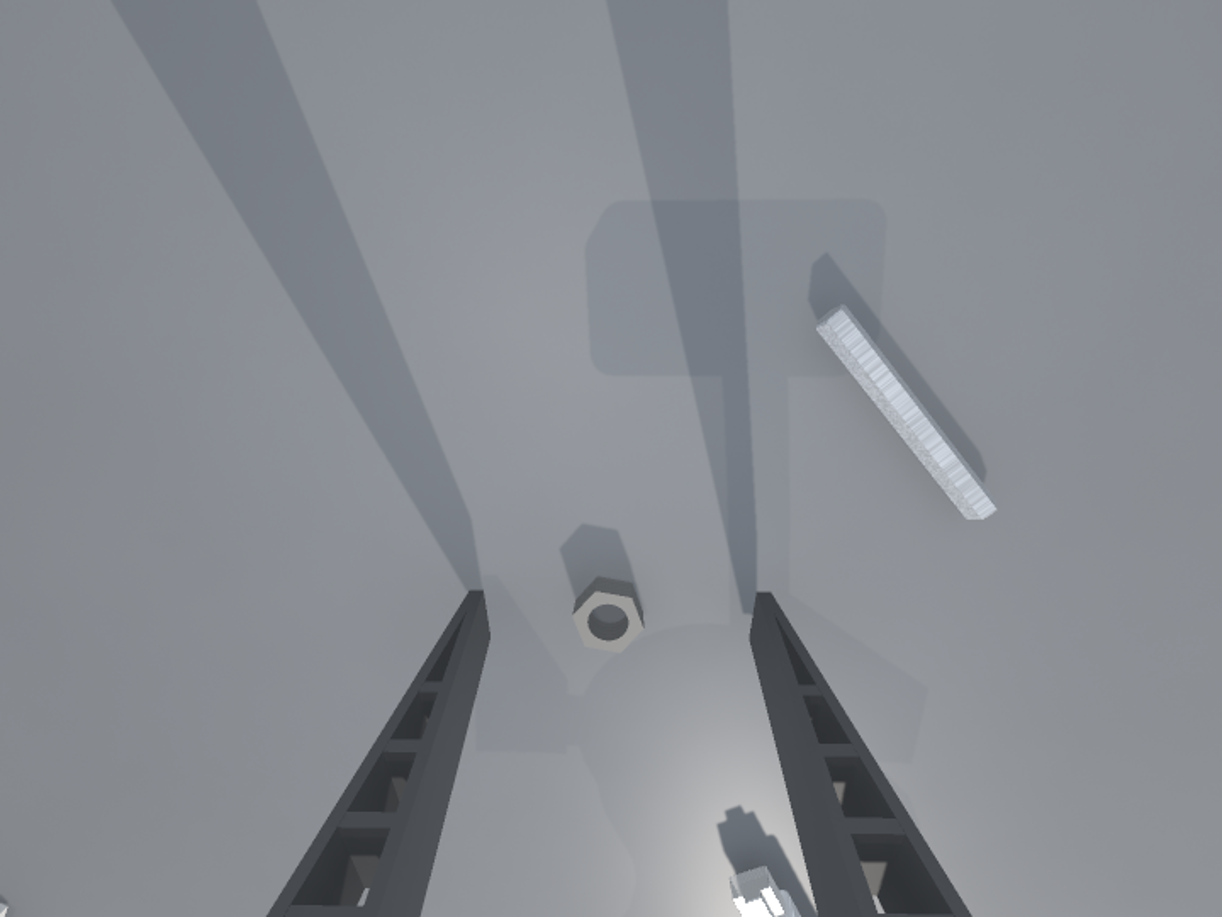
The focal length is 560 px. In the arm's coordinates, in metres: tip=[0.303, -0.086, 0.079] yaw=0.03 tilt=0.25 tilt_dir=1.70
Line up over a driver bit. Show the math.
Driver bit: pixel (905, 413)
Spot straight below the gripper: (620, 602)
Error right in the picture ~ 0.065 m
Error up in the picture ~ 0.053 m
Picture right, in the arm's axes = (cos(yaw), sin(yaw)) = (cos(0.03), sin(0.03)) = (1.000, 0.030)
Picture up, in the arm's axes = (-sin(yaw), cos(yaw)) = (-0.030, 1.000)
Move = error right * picture right + error up * picture up = 0.065 * (1.000, 0.030) + 0.053 * (-0.030, 1.000) = (0.063, 0.055) m
New position = tip + move = (0.303, -0.086) + (0.063, 0.055) = (0.366, -0.031) m
Length of the move = sqrt(0.063**2 + 0.055**2) = 0.084 m
Lined up before moving (within 0.02 m)? 0.084 >= 0.02, so no
